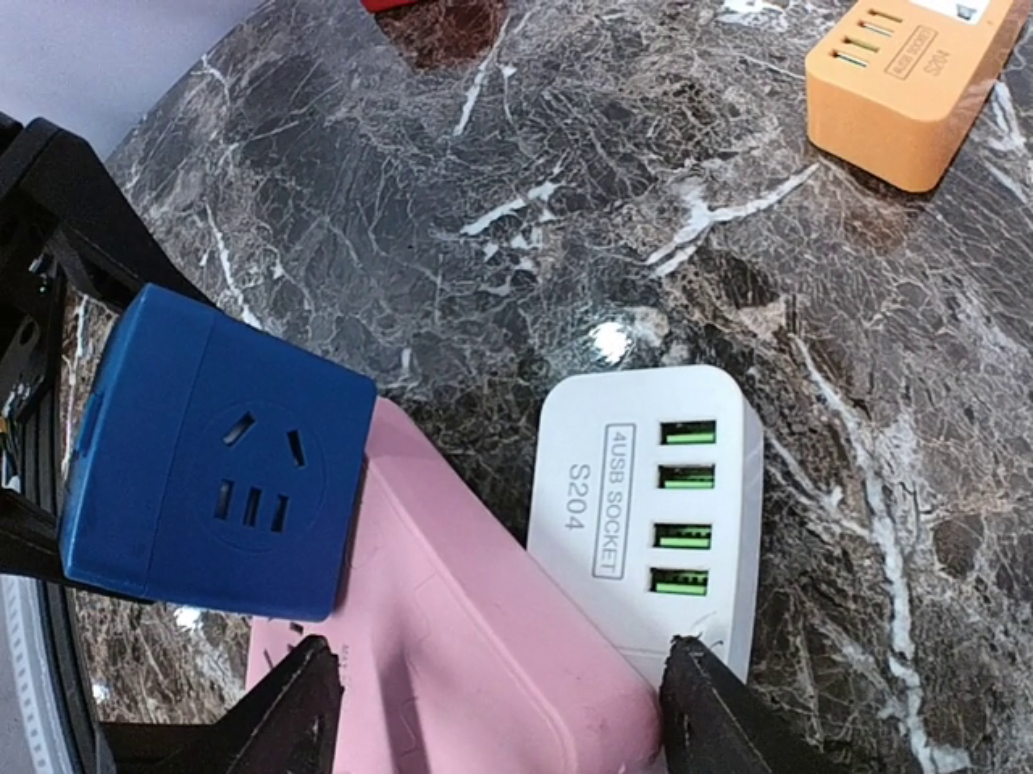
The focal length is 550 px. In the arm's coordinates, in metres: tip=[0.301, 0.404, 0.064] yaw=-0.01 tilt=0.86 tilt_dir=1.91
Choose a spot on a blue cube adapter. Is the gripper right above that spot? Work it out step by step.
Blue cube adapter: at (217, 474)
Spot straight below the gripper: (503, 668)
Error right in the picture ≈ -0.046 m
Error up in the picture ≈ 0.034 m
Picture right, in the arm's axes = (cos(yaw), sin(yaw)) = (cos(-0.01), sin(-0.01)) = (1.000, -0.010)
Picture up, in the arm's axes = (-sin(yaw), cos(yaw)) = (0.010, 1.000)
Move = error right · picture right + error up · picture up = -0.046 · (1.000, -0.010) + 0.034 · (0.010, 1.000) = (-0.046, 0.034) m
New position = tip + move = (0.301, 0.404) + (-0.046, 0.034) = (0.255, 0.438) m
Length of the move = √((-0.046)² + 0.034²) = 0.057 m
Lined up (within 0.02 m)? 0.057 ≥ 0.02, so no
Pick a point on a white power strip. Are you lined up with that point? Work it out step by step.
White power strip: at (651, 455)
Spot straight below the gripper: (503, 668)
Error right in the picture ≈ 0.027 m
Error up in the picture ≈ 0.042 m
Picture right, in the arm's axes = (cos(yaw), sin(yaw)) = (cos(-0.01), sin(-0.01)) = (1.000, -0.010)
Picture up, in the arm's axes = (-sin(yaw), cos(yaw)) = (0.010, 1.000)
Move = error right · picture right + error up · picture up = 0.027 · (1.000, -0.010) + 0.042 · (0.010, 1.000) = (0.027, 0.042) m
New position = tip + move = (0.301, 0.404) + (0.027, 0.042) = (0.328, 0.446) m
Length of the move = √(0.027² + 0.042²) = 0.050 m
Lined up (within 0.02 m)? 0.050 ≥ 0.02, so no
